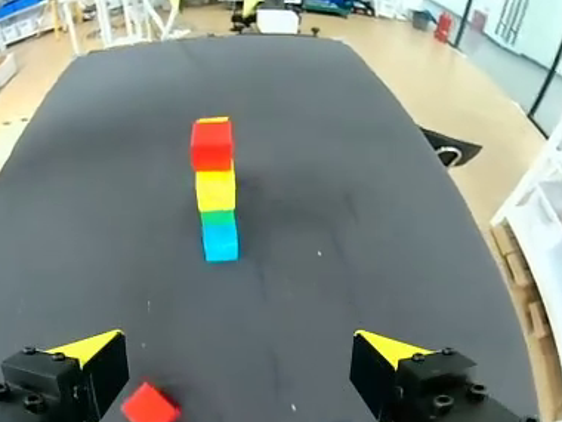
Which has less clearance from the photo's top edge, the top red cube located at (213, 144) or the small red cube located at (147, 407)? Answer in JSON.
Answer:
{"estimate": "the top red cube"}
Treating the image as a 2D array with row 0 at the bottom, is the yellow cube located at (216, 191) in a higher-numbered row than the small red cube located at (147, 407)? Answer in JSON.
Answer:
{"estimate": "yes"}
